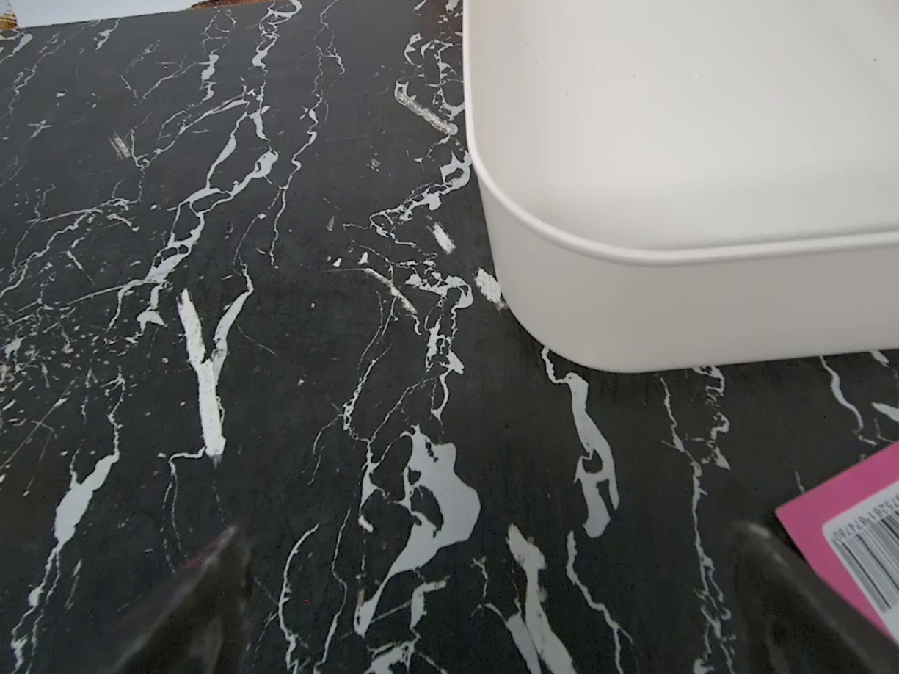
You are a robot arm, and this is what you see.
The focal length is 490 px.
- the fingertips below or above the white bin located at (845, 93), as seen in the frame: below
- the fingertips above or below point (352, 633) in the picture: above
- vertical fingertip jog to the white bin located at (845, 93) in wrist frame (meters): 0.05 up
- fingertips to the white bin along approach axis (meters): 0.22
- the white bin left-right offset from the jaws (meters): 0.19 to the right
